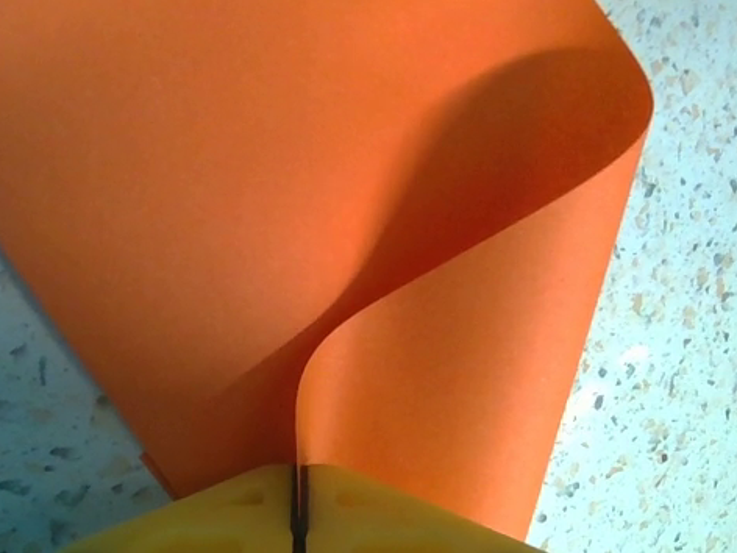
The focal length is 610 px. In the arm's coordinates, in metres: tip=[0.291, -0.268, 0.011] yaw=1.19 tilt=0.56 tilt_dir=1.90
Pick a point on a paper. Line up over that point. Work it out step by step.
Paper: pixel (230, 132)
Going straight down, the gripper lands at: (295, 489)
Error right in the picture: about -0.010 m
Error up in the picture: about 0.054 m
Picture right, in the arm's axes = (cos(yaw), sin(yaw)) = (cos(1.19), sin(1.19)) = (0.372, 0.928)
Picture up, in the arm's axes = (-sin(yaw), cos(yaw)) = (-0.928, 0.372)
Move = error right * picture right + error up * picture up = -0.010 * (0.372, 0.928) + 0.054 * (-0.928, 0.372) = (-0.054, 0.011) m
New position = tip + move = (0.291, -0.268) + (-0.054, 0.011) = (0.237, -0.257) m
Length of the move = sqrt((-0.054)^2 + 0.011^2) = 0.055 m
Already lined up (within 0.02 m)? 0.055 >= 0.02, so no
